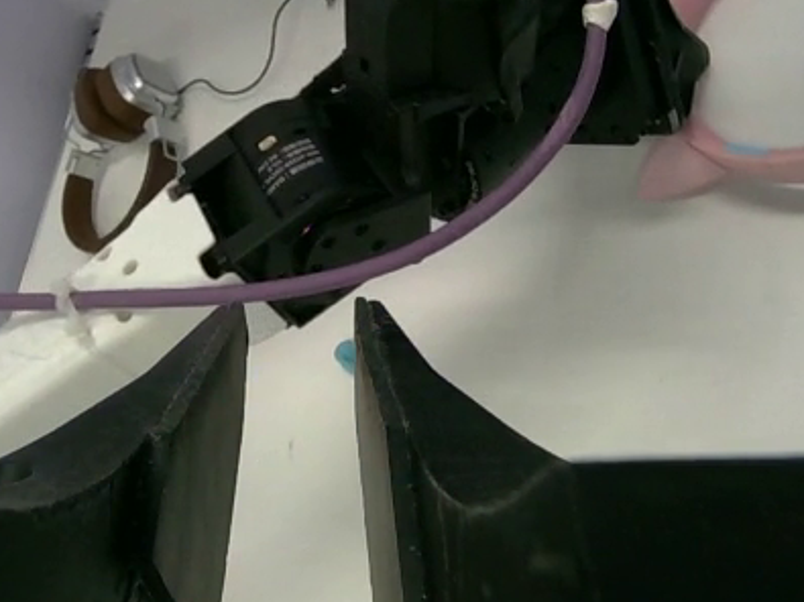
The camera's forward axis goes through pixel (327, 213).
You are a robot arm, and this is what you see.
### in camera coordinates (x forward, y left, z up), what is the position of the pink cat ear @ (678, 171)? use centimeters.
(42.9, -18.8, 2.2)

